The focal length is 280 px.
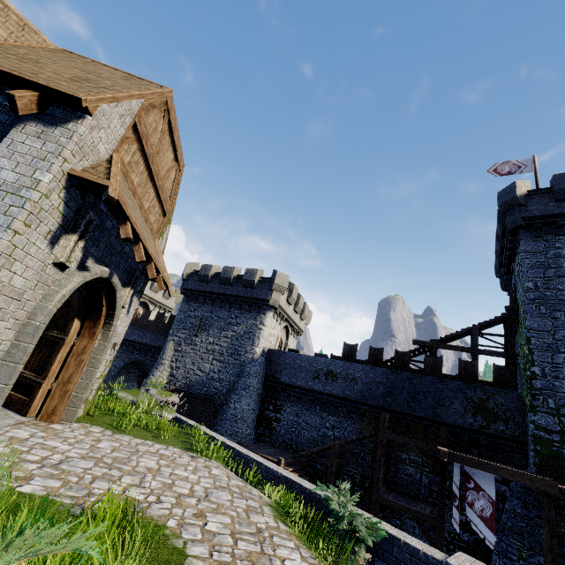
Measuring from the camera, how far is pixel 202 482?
20.1 ft

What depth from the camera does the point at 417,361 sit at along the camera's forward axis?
73.2ft

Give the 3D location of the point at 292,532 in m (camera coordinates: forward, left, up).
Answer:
(5.08, -0.18, -4.50)

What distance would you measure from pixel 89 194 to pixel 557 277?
22.2 m

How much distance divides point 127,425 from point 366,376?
16164mm

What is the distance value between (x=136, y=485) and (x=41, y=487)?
4.87ft

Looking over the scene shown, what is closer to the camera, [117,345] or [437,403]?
[117,345]

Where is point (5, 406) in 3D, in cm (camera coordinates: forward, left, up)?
(748, 733, -329)

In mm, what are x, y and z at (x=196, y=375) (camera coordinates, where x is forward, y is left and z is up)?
(24703, 7527, -8144)

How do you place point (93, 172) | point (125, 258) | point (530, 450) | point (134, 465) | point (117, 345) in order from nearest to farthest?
point (93, 172) < point (134, 465) < point (125, 258) < point (117, 345) < point (530, 450)

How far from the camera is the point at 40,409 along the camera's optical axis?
24.8 feet

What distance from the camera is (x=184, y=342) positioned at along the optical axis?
86.9 feet

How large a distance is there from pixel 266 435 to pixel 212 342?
9.04m

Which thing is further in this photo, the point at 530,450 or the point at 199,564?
the point at 530,450

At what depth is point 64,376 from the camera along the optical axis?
773cm

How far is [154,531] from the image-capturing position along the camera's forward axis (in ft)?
12.0

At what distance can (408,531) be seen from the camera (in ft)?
53.8

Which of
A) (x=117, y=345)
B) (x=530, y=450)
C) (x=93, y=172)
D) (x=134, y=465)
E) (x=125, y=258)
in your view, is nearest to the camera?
(x=93, y=172)

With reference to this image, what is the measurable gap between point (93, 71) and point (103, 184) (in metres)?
4.00

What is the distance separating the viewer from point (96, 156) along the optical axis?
5.67 m

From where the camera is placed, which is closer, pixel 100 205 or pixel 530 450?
pixel 100 205

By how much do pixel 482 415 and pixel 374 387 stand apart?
246 inches

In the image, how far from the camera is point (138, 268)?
9.52 metres
